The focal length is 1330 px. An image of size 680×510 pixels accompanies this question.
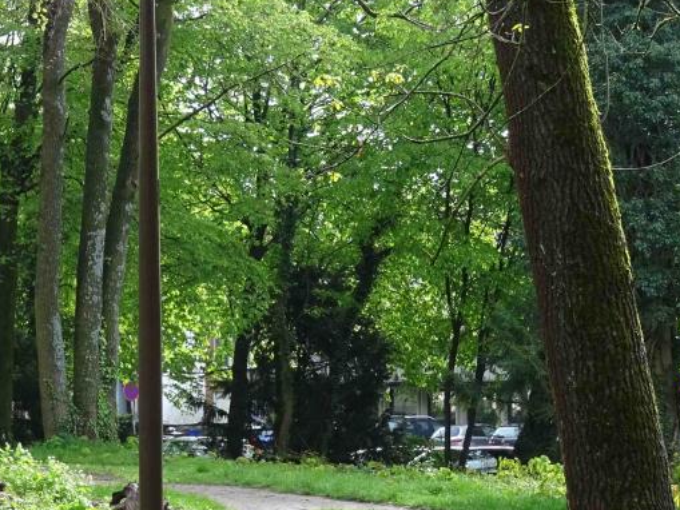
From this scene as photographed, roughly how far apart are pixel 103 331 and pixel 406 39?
9.28m

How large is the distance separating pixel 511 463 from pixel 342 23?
50.9ft

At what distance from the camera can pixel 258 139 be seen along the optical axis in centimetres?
2973

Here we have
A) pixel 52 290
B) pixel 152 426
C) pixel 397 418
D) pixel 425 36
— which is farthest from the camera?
pixel 397 418

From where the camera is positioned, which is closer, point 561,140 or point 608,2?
point 561,140

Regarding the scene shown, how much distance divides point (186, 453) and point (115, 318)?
5.74m

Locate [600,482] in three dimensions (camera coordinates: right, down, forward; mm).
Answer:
(1565, 1381, 8171)

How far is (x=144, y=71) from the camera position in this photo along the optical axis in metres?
8.19

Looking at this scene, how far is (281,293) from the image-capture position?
3169 cm

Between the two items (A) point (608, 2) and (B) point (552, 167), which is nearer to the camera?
(B) point (552, 167)

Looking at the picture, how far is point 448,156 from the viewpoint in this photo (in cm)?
3150

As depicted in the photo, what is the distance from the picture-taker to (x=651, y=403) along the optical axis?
27.2 feet

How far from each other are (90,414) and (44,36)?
714cm

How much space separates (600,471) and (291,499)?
10612 mm

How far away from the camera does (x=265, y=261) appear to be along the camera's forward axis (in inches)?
1270

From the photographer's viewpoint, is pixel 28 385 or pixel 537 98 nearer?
pixel 537 98

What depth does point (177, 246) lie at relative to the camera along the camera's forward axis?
29.8 meters

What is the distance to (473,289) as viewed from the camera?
35.2 metres

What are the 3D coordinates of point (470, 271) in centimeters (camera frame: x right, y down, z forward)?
(323, 45, 3384)

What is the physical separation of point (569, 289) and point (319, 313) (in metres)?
23.2

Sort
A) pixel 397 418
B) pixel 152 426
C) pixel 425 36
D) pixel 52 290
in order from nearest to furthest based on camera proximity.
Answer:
pixel 152 426, pixel 52 290, pixel 425 36, pixel 397 418

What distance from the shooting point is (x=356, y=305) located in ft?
105

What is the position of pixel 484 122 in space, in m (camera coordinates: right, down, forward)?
(0.93, -0.86, 8.97)
